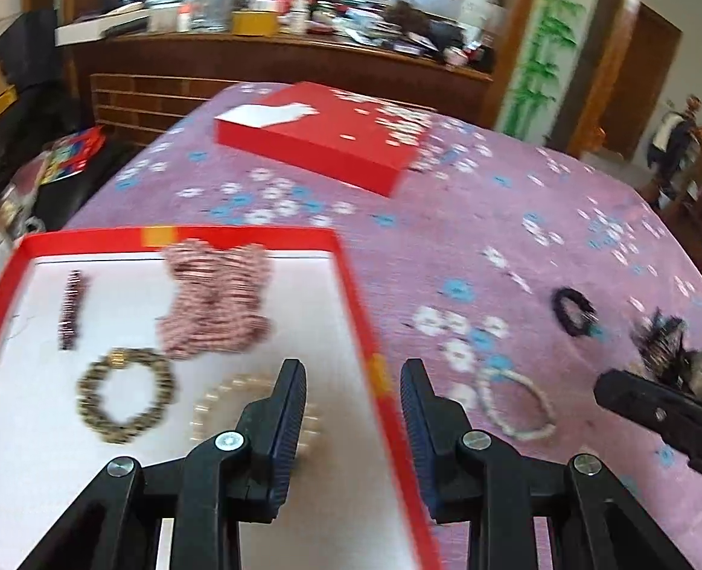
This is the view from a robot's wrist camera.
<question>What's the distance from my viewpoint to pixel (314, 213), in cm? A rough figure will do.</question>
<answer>About 35 centimeters</answer>
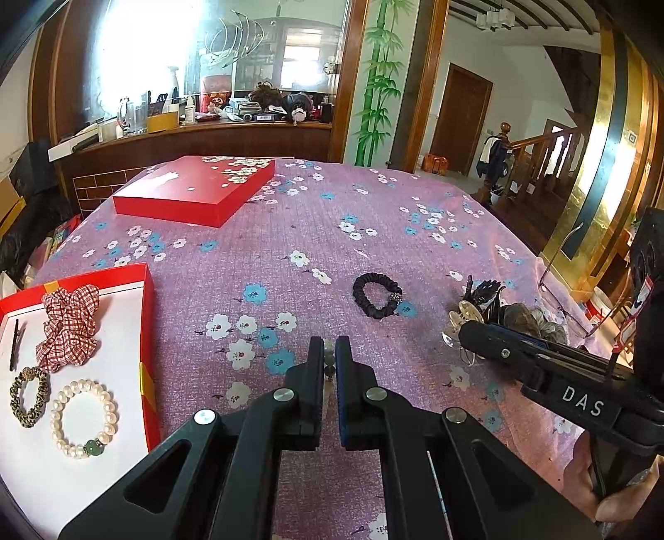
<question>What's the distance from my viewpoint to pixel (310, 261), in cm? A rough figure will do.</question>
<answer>About 29 centimeters</answer>
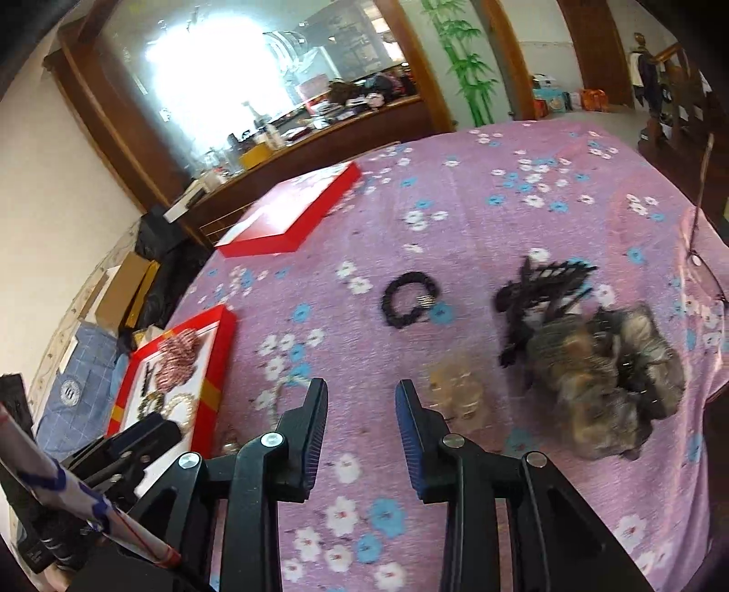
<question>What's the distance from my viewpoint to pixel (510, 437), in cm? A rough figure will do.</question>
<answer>About 14 centimeters</answer>
